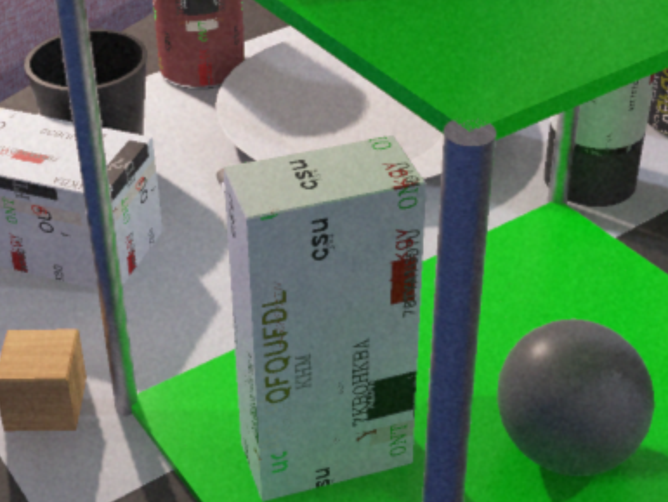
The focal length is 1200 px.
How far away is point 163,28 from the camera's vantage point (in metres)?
0.868

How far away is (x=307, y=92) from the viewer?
0.883 meters

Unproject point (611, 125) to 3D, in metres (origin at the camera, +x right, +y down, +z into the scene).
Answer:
(0.170, -0.077, 0.742)

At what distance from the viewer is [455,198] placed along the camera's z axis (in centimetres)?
29.6

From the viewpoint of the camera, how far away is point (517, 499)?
59.2cm

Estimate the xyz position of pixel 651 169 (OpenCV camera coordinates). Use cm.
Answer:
(21.2, -5.5, 81.4)

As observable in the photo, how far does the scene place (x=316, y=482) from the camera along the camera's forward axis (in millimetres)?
593

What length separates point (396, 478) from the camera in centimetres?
60.1

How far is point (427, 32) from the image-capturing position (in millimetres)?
329

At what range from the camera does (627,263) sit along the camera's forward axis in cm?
72.8

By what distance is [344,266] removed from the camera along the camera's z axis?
51.3 cm
